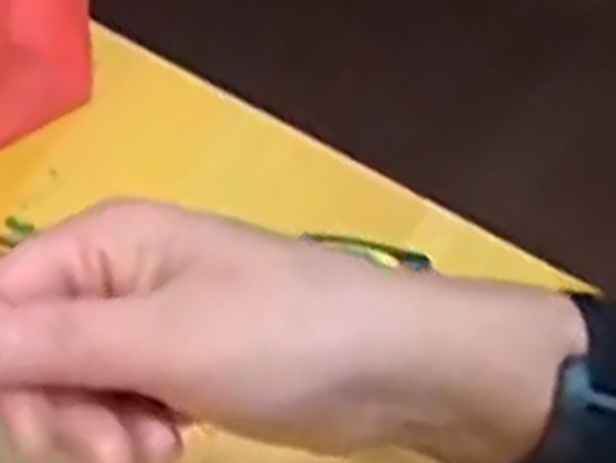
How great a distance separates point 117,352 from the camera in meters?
0.27

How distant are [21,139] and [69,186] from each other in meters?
0.03

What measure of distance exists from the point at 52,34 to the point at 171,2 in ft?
1.25

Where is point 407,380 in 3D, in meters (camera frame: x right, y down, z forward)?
(0.023, 0.034, 0.297)

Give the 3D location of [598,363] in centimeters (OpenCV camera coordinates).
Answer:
(6.8, 3.1, 31.2)

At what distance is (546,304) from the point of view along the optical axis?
0.32 metres

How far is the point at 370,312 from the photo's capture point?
298 millimetres

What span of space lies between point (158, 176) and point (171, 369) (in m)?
0.22

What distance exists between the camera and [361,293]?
0.30 m

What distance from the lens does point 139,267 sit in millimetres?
291

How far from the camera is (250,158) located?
49.9 centimetres

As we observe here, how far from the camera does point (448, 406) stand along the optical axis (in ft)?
0.99

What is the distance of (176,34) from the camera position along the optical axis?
0.88m

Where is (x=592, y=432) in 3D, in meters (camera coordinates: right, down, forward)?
(0.066, 0.047, 0.308)

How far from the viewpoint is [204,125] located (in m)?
0.51
